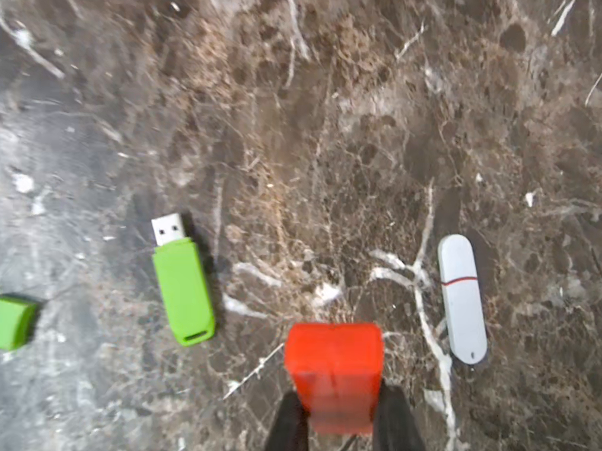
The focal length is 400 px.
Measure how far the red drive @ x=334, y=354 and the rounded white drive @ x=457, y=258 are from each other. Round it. Roughly 6 in.
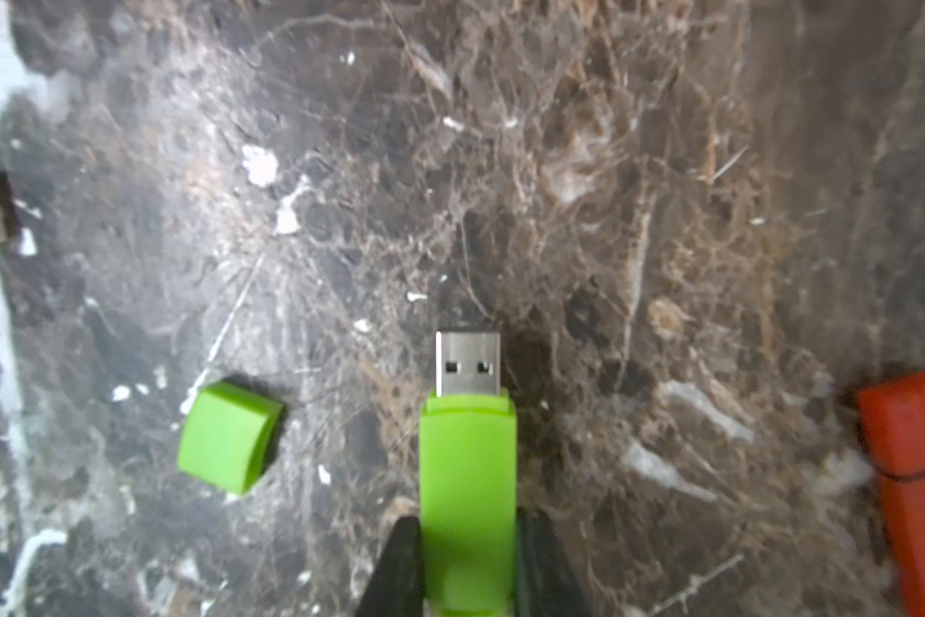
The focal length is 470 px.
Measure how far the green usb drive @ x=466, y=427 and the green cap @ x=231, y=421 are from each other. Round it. Roughly 2 in.
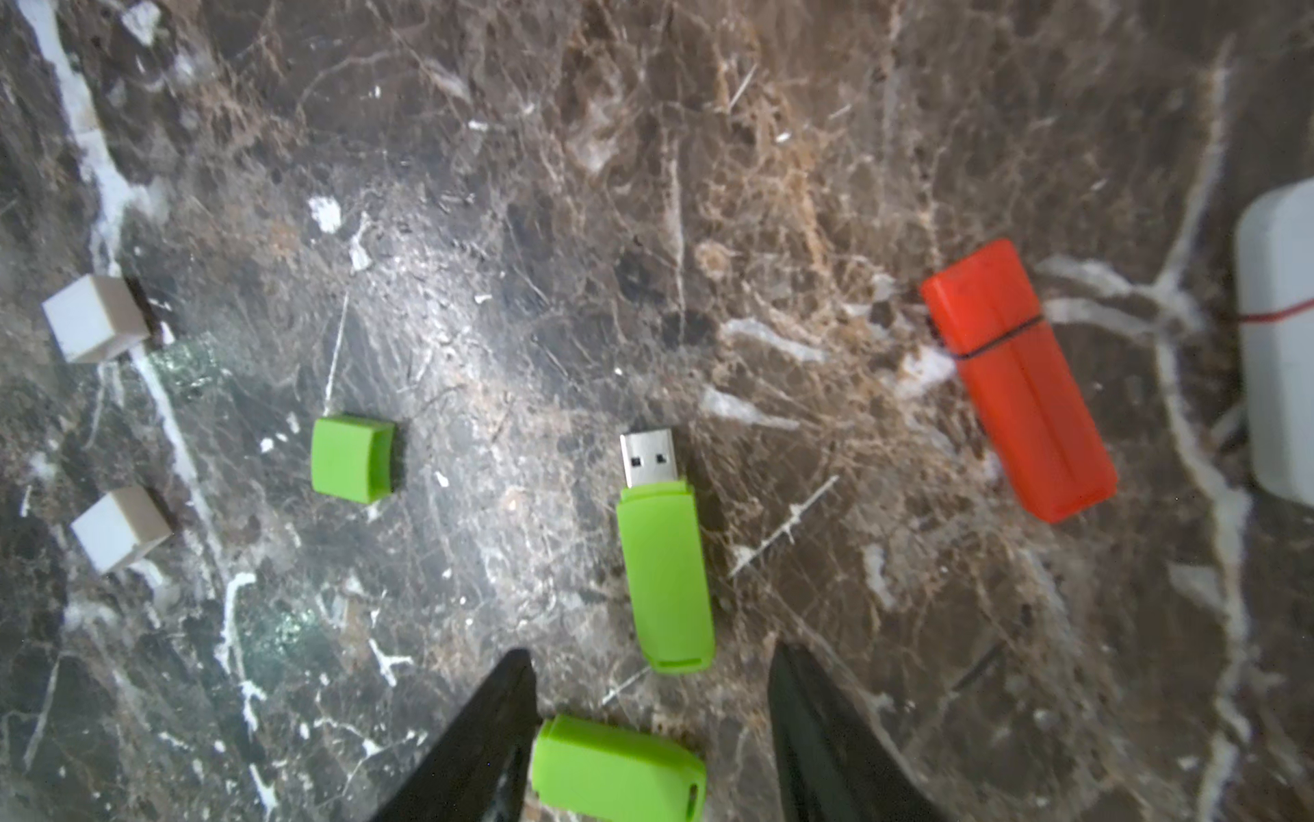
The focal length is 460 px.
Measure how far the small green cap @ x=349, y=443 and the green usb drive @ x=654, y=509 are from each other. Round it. Roughly 3 in.
